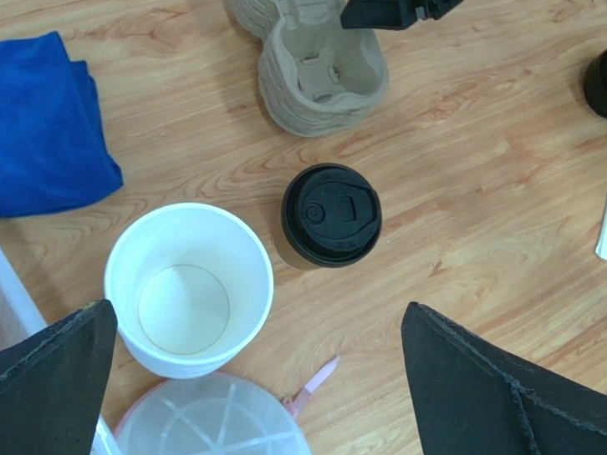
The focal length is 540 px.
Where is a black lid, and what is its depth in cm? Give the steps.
Position in the image: (333, 219)
Endpoints: (326, 163), (336, 266)
Size in the image = sqrt((336 - 326)^2 + (266 - 163)^2) = 103 px
Physical size: about 8.7 cm
Distance = focal length * physical size / size in the image = 540 * 8.7 / 103 = 45.6 cm
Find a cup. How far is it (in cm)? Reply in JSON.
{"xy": [188, 270], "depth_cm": 37.5}
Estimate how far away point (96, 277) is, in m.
0.50
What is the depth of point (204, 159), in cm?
54.7
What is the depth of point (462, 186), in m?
0.61
